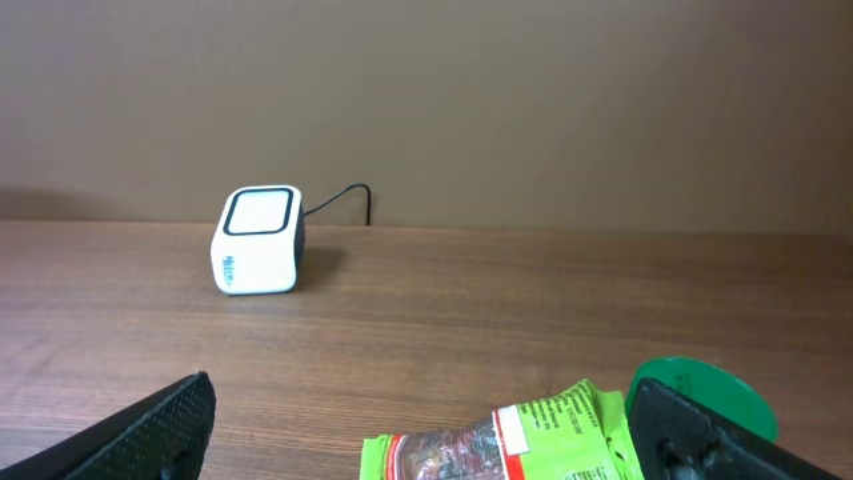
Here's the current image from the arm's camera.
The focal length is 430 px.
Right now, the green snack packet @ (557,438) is 0.17 metres from the gripper tips.
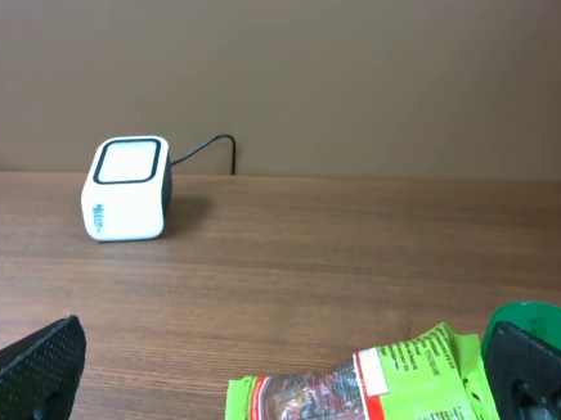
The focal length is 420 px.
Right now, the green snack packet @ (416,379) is 0.17 metres from the gripper tips.
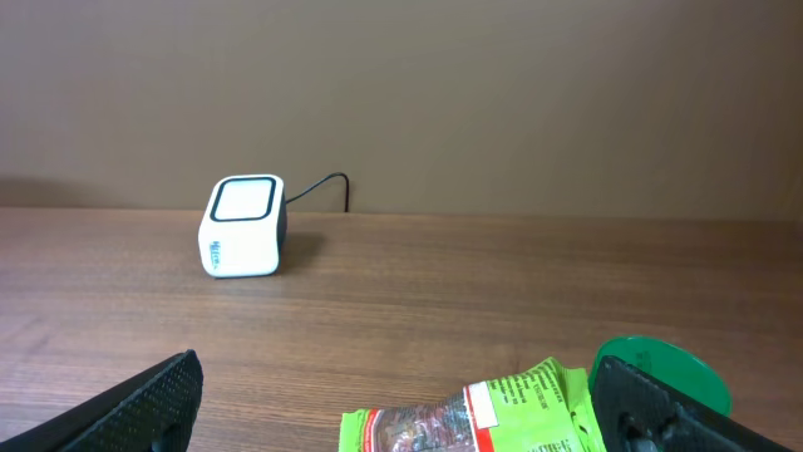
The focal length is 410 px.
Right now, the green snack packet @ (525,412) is 0.17 metres from the gripper tips.
